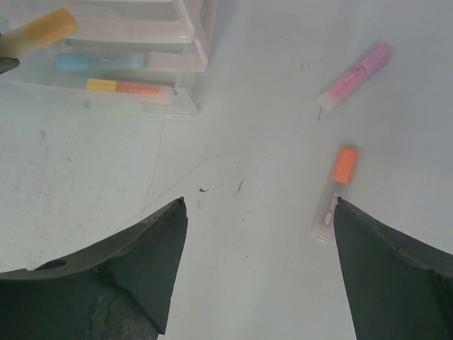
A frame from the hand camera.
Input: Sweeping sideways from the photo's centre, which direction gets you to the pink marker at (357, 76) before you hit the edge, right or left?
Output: right
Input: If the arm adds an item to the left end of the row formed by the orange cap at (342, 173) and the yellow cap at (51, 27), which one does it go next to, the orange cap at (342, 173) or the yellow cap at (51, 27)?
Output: the yellow cap
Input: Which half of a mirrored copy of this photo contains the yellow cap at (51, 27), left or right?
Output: right
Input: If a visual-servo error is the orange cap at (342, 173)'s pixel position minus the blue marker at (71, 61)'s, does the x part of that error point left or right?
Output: right
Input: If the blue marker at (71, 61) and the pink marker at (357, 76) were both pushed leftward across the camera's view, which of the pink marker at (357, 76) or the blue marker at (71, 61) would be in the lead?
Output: the blue marker
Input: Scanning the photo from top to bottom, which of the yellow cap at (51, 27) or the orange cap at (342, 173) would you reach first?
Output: the yellow cap
